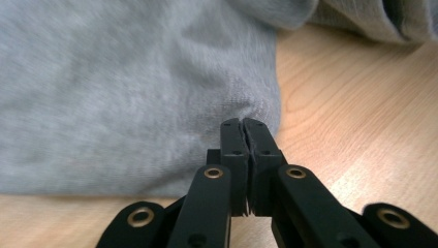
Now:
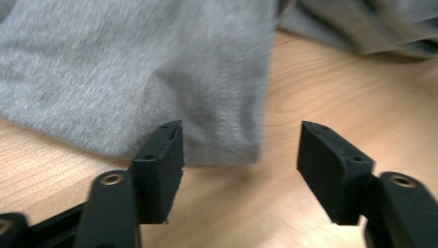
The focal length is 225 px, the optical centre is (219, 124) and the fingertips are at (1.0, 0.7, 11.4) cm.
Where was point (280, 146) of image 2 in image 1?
[297, 151]
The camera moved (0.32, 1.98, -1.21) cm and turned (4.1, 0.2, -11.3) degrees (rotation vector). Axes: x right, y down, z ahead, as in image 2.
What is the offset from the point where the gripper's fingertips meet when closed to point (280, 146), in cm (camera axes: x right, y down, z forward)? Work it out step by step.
Same point in image 1: (297, 151)
Lens distortion: small
Without the rotation = (297, 151) rotated by (-4.1, -0.2, 11.3) degrees = (289, 182)
Disparity in y = 182 - 146 = 36 px
Pixels from centre = 182 - 124 = 58 px
Depth = (focal length * move down - pixels from centre * move ahead) / disparity = (225 * 1.98 - 58 * (-1.21)) / 36 = (445.5 - (-70.18)) / 36 = 515.68 / 36 = 14.3 cm
Right of the camera = (x - centre x) * depth / focal length = (280 - 219) * 14.3 / 225 = 3.9 cm
Down from the camera = (y - centre y) * depth / focal length = (146 - 124) * 14.3 / 225 = 1.4 cm
Offset = (right, down, depth) - fingertips = (3.9, 1.4, 14.3) - (1.0, 0.7, 11.4) = (2.9, 0.7, 2.9) cm
Between the fingers? no
